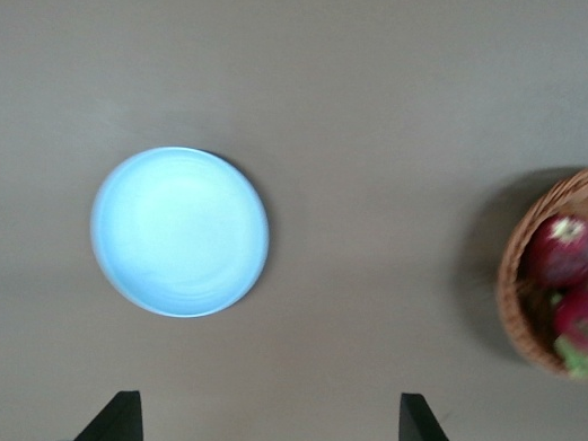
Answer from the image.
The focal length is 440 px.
1. Which one would leave less free room on a small plate if set down on it, the blue plate located at (180,234) or the dark red apple?
A: the blue plate
B: the dark red apple
A
2. For a close-range photo scan at the same distance, which of the blue plate located at (180,234) or the dark red apple would take fewer shots to cover completely?
A: the blue plate
B: the dark red apple
B
